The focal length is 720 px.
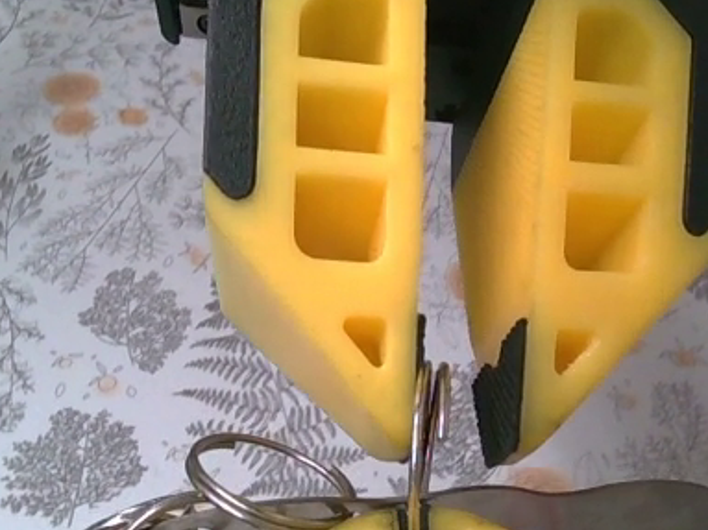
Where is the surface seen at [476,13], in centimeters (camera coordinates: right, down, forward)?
(2.2, -4.5, 12.7)

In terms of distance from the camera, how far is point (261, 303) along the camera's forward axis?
89 mm

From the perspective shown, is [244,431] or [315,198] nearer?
[315,198]

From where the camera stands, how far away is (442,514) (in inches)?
3.41

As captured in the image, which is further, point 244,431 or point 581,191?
point 244,431

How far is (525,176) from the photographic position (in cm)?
9.4

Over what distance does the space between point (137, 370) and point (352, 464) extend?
12.4 cm

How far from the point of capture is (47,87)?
541mm

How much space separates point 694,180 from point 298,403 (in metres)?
0.31

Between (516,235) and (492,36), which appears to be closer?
(516,235)

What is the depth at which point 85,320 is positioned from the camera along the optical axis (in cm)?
40.5

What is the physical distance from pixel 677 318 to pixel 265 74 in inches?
16.79

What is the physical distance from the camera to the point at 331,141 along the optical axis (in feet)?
0.31

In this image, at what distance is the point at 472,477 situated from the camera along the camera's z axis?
36.0 centimetres

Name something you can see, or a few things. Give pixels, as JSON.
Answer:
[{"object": "keyring", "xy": [420, 451]}]

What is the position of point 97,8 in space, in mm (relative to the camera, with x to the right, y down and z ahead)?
(-215, -216, 621)

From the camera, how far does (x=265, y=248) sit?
0.08 meters

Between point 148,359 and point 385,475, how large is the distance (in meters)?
0.14
